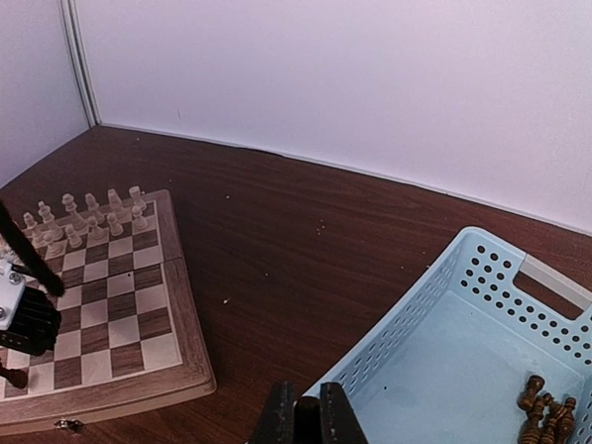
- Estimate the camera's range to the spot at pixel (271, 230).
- Estimated at 0.411m.
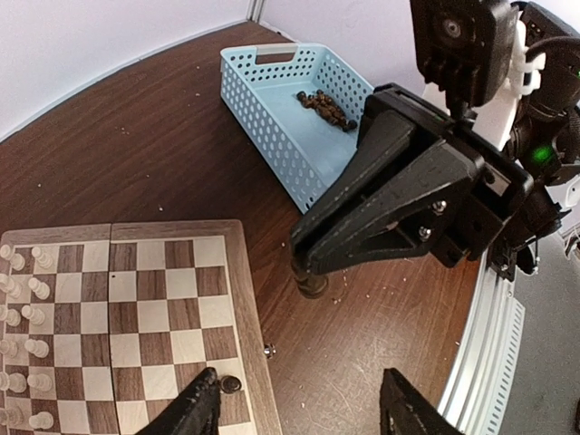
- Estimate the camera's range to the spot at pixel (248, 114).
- Estimated at 0.399m.
